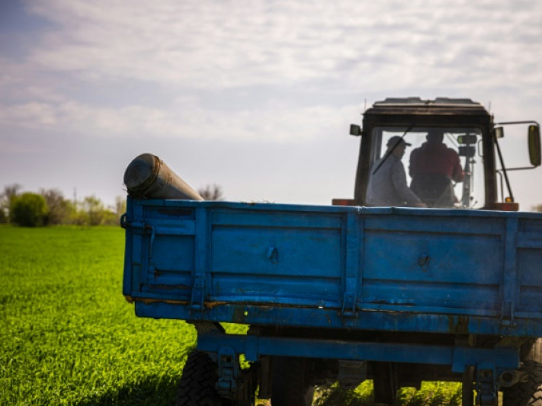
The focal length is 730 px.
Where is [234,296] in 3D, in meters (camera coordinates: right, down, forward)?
(-0.27, 0.69, 5.37)

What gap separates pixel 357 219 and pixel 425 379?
185 centimetres

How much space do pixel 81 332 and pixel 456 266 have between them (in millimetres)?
7457

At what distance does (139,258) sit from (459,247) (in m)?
2.34

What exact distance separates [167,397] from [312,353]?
2770mm

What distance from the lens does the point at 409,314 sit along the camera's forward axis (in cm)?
518

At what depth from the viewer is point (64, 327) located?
11548mm

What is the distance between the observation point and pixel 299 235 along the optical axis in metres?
5.30

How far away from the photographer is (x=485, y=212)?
509cm

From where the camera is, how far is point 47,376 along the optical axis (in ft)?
27.1

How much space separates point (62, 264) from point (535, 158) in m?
21.3

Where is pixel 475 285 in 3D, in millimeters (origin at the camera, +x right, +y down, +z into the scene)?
(1459, 588, 5172)

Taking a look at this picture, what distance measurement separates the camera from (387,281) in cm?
522

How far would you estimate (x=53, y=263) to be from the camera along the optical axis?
2615 centimetres

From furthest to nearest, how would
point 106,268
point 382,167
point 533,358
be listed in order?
1. point 106,268
2. point 382,167
3. point 533,358

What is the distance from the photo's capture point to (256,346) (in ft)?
17.9

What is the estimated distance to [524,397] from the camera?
18.3 ft

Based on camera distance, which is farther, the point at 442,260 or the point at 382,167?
the point at 382,167

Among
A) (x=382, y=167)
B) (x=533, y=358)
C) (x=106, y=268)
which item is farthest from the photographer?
(x=106, y=268)

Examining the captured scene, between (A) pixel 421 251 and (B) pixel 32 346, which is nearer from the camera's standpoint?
(A) pixel 421 251

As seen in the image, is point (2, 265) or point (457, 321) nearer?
point (457, 321)

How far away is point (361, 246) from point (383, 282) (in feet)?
0.99

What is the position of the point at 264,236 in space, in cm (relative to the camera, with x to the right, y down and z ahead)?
(-4, 25, 536)
